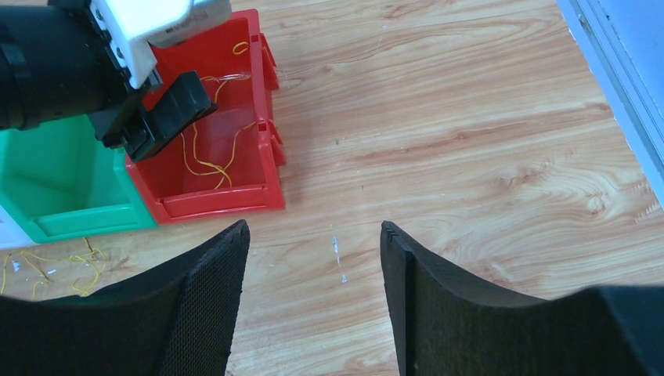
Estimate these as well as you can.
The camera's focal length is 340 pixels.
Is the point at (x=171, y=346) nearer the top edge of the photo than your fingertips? no
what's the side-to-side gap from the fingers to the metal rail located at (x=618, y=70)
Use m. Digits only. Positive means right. +0.316
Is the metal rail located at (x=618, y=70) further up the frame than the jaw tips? yes
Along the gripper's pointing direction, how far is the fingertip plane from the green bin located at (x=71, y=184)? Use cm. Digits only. 14.8
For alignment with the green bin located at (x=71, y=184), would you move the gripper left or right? left
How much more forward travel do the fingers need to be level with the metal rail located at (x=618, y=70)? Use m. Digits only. 0.245
